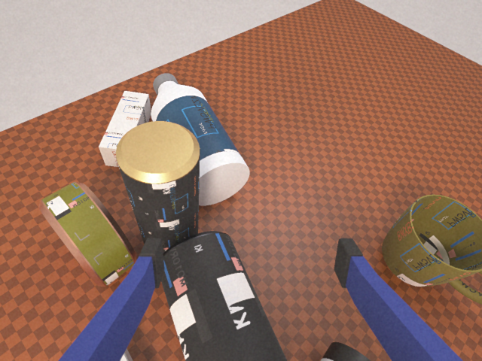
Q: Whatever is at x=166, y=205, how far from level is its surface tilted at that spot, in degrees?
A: ~90 deg
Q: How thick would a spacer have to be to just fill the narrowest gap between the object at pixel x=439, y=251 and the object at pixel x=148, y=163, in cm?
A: ~19 cm
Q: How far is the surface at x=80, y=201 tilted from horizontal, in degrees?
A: ~3 deg
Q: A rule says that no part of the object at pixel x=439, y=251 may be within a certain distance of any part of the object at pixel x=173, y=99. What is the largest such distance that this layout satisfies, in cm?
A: ~15 cm
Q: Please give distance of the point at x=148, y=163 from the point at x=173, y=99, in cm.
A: ~16 cm
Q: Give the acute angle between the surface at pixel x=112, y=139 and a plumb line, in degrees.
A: ~90 deg
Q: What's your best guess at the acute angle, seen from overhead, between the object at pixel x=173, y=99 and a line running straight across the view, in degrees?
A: ~63 deg
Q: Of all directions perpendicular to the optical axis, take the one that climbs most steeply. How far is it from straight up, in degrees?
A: ~54 deg
